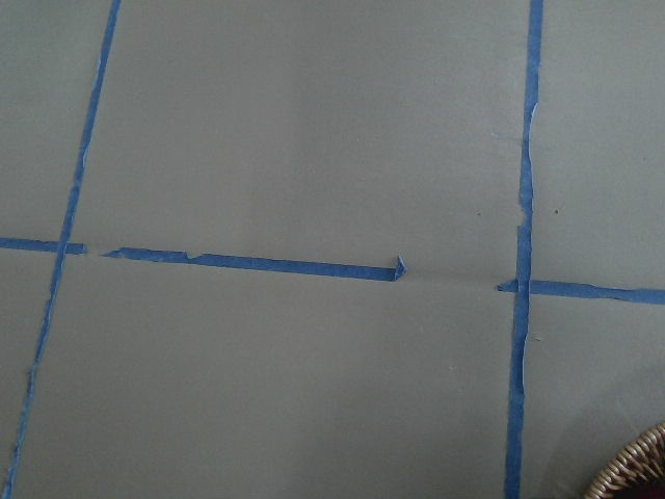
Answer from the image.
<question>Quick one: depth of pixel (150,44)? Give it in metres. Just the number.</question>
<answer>0.466</answer>
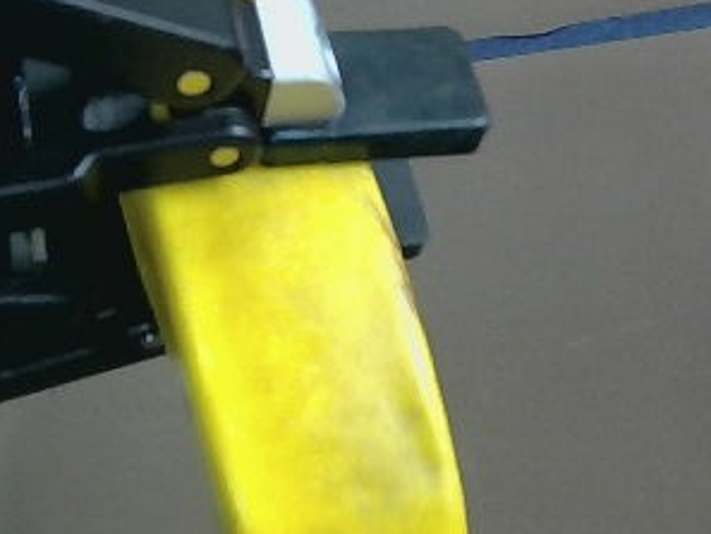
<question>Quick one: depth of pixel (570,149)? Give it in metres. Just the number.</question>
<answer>0.430</answer>
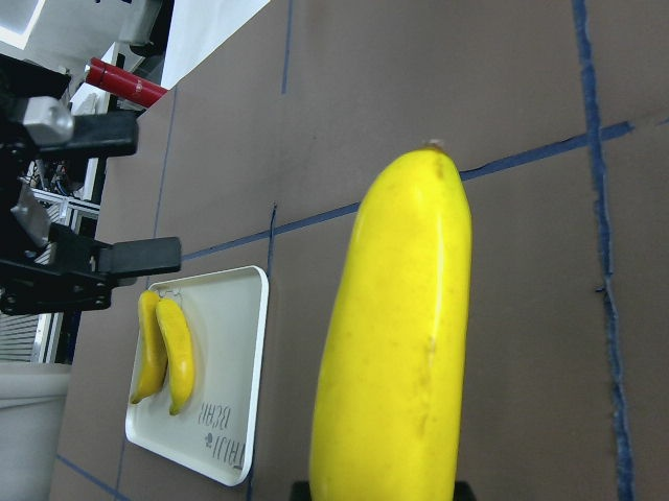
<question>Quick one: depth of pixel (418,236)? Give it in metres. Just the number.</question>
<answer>0.128</answer>
